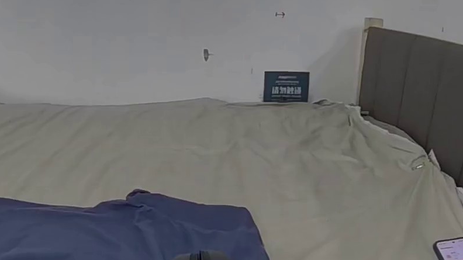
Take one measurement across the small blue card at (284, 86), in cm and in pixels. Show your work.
Actual span ≈ 17.5 cm
Endpoints: (264, 86), (308, 86)
Apparent span = 308 − 264 = 44 px
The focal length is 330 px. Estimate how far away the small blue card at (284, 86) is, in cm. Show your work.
Distance = focal length × actual span ÷ apparent span = 330 × 17.5 ÷ 44 = 131.2 cm
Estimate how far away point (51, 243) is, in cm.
46.5
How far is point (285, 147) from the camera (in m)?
0.809
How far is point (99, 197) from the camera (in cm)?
60.8
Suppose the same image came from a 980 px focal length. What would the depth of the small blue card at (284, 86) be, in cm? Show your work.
Distance = focal length × actual span ÷ apparent span = 980 × 17.5 ÷ 44 = 389.8 cm
